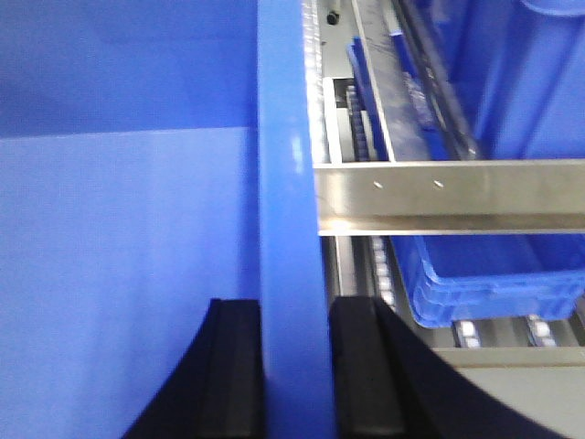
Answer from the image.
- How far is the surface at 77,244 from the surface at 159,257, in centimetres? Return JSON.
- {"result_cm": 5.4}
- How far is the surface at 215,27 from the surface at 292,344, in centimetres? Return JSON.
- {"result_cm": 21.1}
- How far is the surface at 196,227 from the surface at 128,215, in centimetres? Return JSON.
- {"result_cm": 4.6}
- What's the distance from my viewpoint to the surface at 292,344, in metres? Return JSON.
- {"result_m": 0.094}
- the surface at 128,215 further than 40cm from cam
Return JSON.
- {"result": false}
